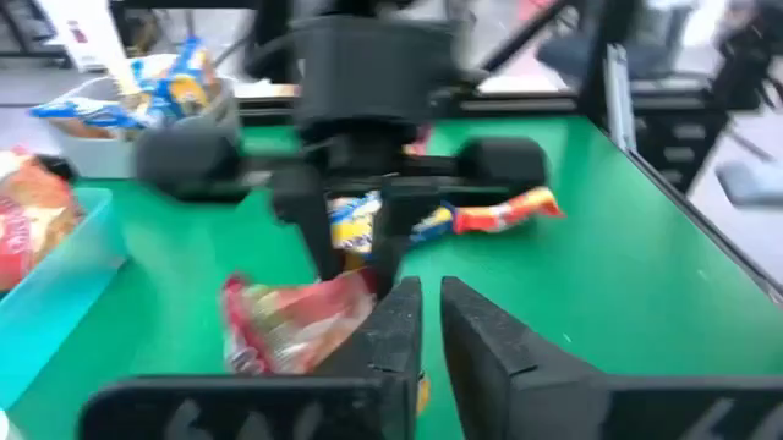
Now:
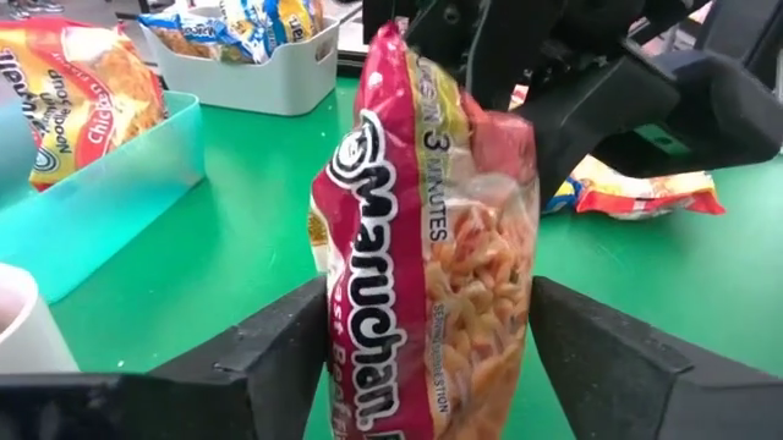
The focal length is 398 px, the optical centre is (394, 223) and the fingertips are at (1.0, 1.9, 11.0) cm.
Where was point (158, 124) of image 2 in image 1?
[76, 225]
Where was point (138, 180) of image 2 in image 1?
[66, 277]
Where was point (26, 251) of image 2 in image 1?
out of view
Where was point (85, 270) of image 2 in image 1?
[31, 372]
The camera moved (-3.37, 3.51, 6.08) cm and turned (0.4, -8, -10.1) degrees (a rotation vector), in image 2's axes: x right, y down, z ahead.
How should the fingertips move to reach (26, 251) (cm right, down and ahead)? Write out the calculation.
Same point in image 1: out of view, so can't triangulate
Depth ≈ 20.5 cm
Right of the camera ≈ -19.3 cm
Down from the camera ≈ 1.4 cm
From the fingertips = (right, down, depth) - fingertips = (-19.3, 1.4, 20.5) - (1.0, 1.9, 11.0) = (-20.3, -0.5, 9.5) cm
Between the fingers? no
